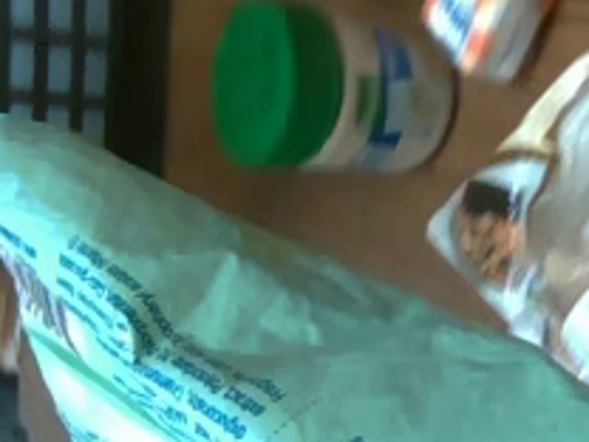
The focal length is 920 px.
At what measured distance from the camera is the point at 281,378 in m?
0.09

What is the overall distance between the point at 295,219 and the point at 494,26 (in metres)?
0.20

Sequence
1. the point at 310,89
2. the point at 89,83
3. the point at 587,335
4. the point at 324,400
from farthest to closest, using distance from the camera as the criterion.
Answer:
the point at 89,83 → the point at 310,89 → the point at 587,335 → the point at 324,400

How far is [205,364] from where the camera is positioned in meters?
0.10

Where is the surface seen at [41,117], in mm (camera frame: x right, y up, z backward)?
(-149, 60, -598)

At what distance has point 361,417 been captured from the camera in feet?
0.28

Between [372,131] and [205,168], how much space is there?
0.24 meters

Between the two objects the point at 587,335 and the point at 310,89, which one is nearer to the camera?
the point at 587,335

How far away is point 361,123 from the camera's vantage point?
37.2cm

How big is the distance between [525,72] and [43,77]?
1.098 feet

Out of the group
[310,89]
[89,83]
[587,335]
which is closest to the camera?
[587,335]

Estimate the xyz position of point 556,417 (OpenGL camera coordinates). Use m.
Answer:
(0.024, -0.018, -0.081)

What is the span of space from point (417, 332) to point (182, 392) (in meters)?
0.03

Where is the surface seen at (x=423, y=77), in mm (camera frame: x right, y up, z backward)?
(55, 59, -387)

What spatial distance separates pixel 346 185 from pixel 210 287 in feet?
1.21

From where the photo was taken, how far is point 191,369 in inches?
3.77

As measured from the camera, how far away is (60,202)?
112mm

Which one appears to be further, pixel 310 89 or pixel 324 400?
pixel 310 89

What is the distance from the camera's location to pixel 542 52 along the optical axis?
0.35 m

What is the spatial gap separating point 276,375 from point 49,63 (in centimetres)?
53.3

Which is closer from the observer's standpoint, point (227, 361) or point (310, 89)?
point (227, 361)

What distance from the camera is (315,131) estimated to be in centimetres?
36.5

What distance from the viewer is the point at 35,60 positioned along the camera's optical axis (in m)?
0.59
